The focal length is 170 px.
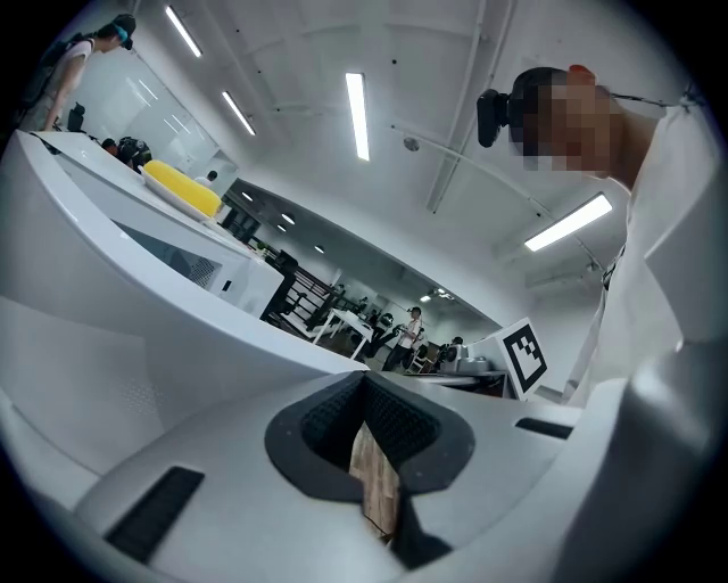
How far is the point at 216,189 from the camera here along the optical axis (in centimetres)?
340.5

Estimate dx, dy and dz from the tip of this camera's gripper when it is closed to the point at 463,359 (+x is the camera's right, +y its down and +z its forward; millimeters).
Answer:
(98, 22, 49)

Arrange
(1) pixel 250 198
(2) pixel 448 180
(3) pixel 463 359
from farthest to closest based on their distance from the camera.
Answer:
(1) pixel 250 198 > (2) pixel 448 180 > (3) pixel 463 359

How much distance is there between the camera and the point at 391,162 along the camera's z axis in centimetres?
263.7

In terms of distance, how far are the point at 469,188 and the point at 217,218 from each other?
448.0 cm

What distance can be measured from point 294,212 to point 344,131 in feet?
9.04

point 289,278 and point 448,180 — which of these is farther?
point 448,180

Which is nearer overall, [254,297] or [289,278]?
[254,297]

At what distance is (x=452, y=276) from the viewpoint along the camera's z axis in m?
2.97

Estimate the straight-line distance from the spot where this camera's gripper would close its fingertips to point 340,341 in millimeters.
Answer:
4134

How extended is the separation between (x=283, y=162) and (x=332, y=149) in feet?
4.96

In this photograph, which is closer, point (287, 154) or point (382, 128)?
point (382, 128)

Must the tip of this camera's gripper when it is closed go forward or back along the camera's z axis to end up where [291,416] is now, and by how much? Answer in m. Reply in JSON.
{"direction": "back", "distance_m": 0.053}

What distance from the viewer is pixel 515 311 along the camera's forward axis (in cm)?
274.0

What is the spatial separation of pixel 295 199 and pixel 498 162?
12.495ft

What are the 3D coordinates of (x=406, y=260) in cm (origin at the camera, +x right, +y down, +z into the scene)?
(81.5, -50.9, 310.5)

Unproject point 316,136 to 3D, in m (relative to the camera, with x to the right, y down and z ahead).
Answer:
(-0.952, -3.159, 2.833)

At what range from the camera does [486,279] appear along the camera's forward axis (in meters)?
2.87

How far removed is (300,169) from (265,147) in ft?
5.75

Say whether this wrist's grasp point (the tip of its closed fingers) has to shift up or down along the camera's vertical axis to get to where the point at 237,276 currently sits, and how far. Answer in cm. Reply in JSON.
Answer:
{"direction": "up", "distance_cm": 7.5}

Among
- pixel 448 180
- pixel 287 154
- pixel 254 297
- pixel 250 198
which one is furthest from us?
pixel 250 198

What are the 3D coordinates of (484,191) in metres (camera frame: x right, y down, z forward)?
(1.857, -1.467, 2.112)

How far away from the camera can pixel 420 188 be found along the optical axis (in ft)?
9.28

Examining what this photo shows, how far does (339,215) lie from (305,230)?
171.0 cm

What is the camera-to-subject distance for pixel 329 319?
2.90m

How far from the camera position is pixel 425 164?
7.615 feet

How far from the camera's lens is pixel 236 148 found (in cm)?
320.1
